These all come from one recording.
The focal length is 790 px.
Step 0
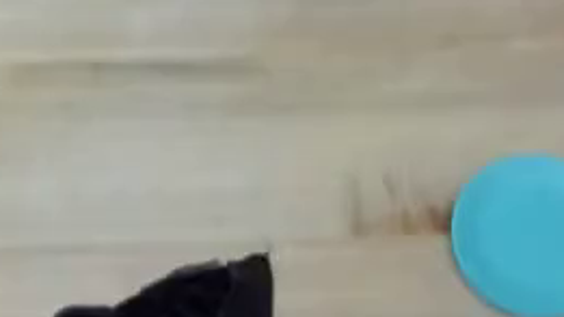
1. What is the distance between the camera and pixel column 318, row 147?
555 millimetres or so.
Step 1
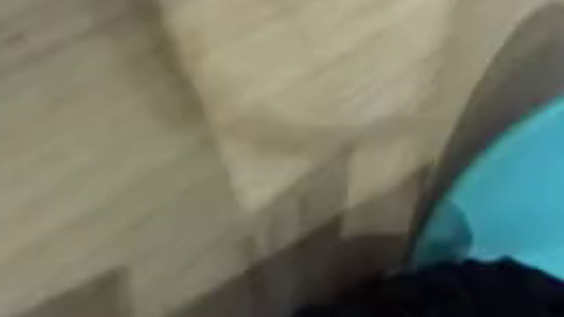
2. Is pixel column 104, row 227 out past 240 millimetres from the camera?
no
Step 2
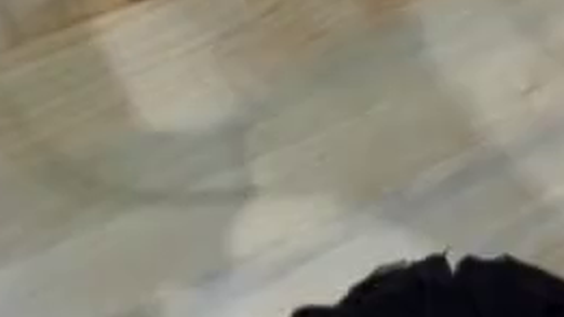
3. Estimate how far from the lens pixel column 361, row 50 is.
422 millimetres from the camera.
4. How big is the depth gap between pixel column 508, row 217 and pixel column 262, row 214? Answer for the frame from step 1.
Pixel column 508, row 217 sits 61 millimetres further back.
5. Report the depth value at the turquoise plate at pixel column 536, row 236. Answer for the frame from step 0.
Depth: 531 millimetres.
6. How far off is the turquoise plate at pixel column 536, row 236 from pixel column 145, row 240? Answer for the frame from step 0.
265 millimetres
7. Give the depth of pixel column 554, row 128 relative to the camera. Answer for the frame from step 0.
Somewhere near 560 millimetres.
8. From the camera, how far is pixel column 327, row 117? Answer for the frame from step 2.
Close to 419 millimetres.
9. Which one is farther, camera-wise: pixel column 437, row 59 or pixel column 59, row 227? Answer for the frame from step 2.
Pixel column 437, row 59 is more distant.
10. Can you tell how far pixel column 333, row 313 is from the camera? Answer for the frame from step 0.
519 millimetres, roughly.
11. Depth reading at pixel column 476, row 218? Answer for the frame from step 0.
Approximately 534 millimetres.
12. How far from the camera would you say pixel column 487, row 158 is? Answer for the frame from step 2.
Maybe 467 millimetres.
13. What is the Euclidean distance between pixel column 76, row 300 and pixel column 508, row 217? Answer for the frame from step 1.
approx 124 millimetres
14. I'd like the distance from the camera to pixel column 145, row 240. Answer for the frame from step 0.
Roughly 535 millimetres.
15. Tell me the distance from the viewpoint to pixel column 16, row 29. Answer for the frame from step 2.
The depth is 348 millimetres.
